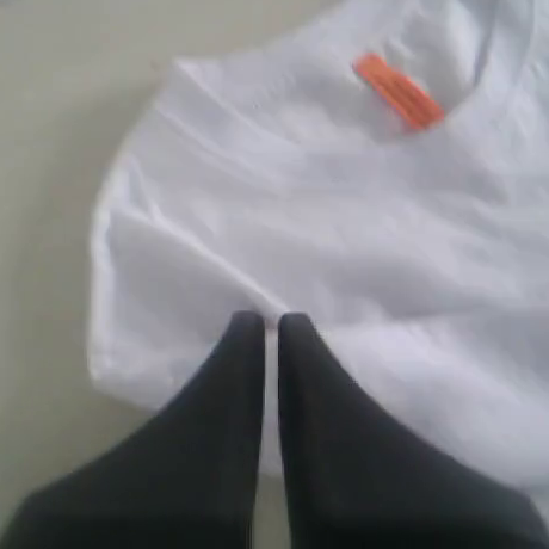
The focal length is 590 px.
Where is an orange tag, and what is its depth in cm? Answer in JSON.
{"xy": [415, 106], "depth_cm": 24.6}
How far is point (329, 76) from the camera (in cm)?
24.4
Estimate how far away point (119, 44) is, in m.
0.23
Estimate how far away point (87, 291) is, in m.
0.20
